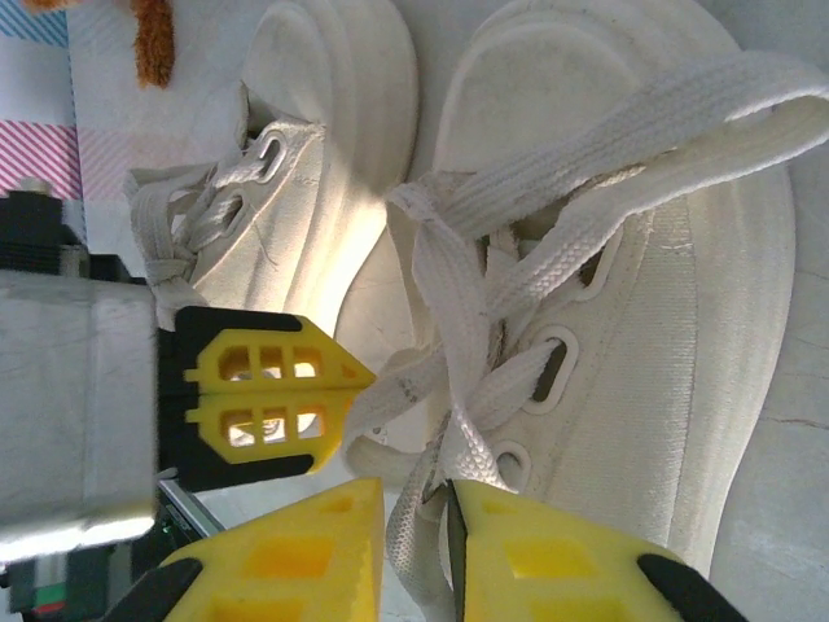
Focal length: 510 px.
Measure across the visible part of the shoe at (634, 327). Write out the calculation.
Real size ≈ 10.1 cm
Edge pixels: (408, 275), (775, 360)
Size in pixels = √((775 − 408)² + (360 − 275)²) = 377 px
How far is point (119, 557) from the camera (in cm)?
12.3
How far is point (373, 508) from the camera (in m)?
0.078
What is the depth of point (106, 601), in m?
0.120
